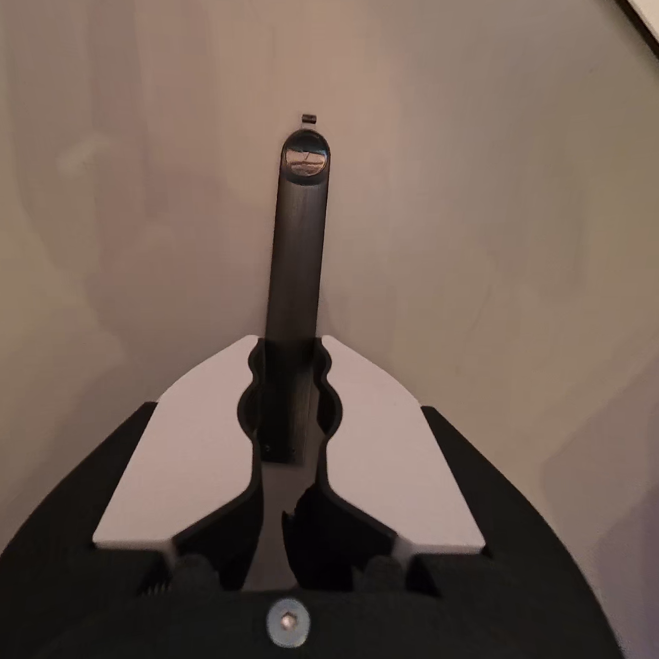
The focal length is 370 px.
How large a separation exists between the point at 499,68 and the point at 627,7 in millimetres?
53

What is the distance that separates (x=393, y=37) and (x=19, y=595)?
0.664ft

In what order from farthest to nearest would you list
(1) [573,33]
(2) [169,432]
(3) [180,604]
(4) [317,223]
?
(1) [573,33] → (4) [317,223] → (2) [169,432] → (3) [180,604]

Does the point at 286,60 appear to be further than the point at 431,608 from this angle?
Yes

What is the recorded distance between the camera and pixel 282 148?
14.7cm

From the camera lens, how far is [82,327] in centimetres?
13.9

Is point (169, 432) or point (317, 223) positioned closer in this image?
point (169, 432)

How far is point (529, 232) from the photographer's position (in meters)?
0.16

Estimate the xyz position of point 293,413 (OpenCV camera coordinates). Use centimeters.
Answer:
(-1.5, 3.3, 13.9)

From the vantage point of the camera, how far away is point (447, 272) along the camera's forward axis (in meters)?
0.15

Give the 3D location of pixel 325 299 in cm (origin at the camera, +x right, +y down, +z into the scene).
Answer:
(-0.3, -1.1, 14.9)

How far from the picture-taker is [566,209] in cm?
16.0

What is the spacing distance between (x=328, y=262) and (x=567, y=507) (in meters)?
0.13

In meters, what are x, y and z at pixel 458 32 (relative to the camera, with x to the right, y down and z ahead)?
(0.048, -0.114, 0.163)

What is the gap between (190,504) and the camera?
0.06 meters

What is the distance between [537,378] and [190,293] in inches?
5.54

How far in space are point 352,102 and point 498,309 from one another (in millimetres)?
99

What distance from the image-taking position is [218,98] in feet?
0.50

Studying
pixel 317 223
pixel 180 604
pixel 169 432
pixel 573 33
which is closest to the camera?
pixel 180 604

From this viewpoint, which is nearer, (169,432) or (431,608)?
(431,608)

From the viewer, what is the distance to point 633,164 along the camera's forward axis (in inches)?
6.47

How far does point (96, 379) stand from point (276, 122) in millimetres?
124

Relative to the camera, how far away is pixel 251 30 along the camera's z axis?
6.12 inches
